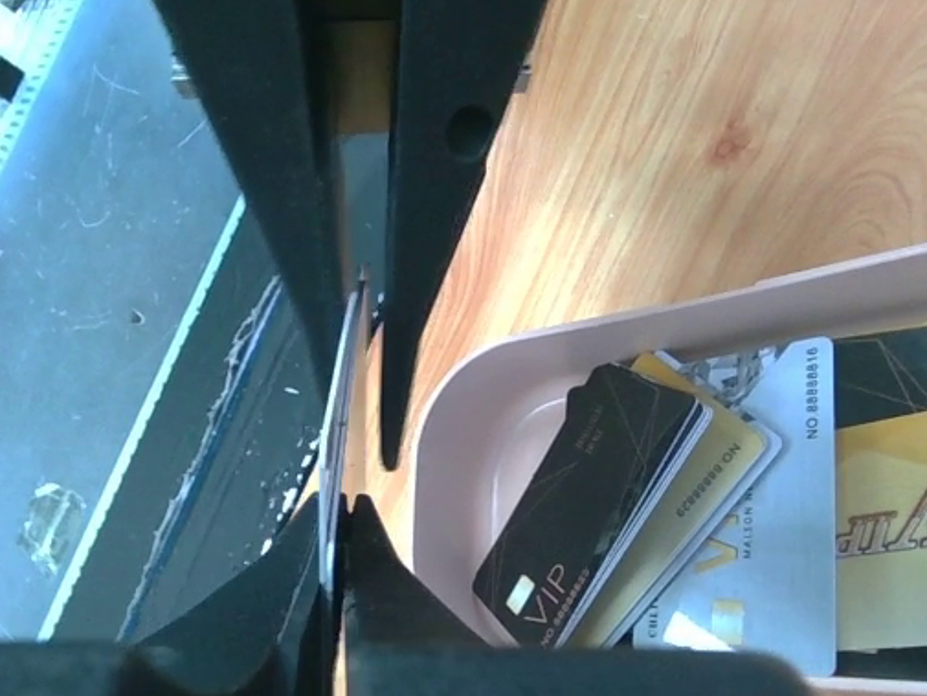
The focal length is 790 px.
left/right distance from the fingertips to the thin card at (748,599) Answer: 4.0 inches to the right
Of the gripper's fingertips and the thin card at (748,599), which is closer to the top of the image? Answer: The gripper's fingertips
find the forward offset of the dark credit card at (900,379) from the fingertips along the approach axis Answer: 2.0 inches
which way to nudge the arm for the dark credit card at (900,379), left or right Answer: Right
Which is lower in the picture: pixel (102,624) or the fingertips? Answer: Pixel (102,624)
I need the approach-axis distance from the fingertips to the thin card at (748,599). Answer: 0.5 inches
